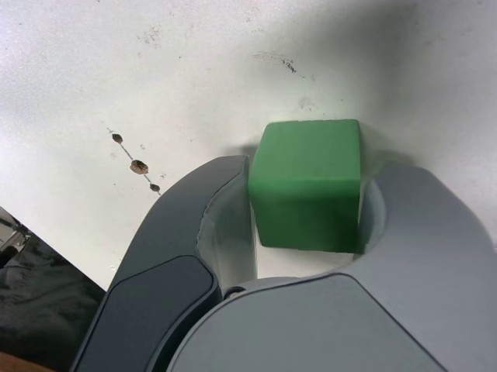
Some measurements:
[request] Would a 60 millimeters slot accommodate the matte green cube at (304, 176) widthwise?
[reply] Yes
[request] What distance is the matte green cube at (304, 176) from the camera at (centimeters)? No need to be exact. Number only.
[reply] 10
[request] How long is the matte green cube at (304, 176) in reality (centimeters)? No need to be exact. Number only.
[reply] 5
